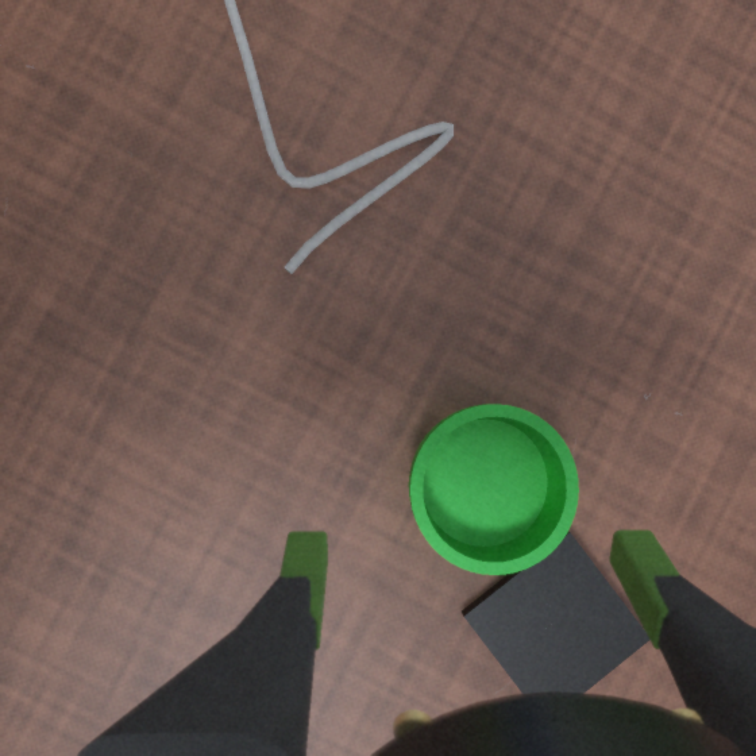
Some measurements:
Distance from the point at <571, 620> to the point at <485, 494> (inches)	2
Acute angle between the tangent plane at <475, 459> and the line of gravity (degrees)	90
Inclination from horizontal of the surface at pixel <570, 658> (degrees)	0
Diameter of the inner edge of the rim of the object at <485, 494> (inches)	2
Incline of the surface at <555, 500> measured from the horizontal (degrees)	85
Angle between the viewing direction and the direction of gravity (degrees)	3
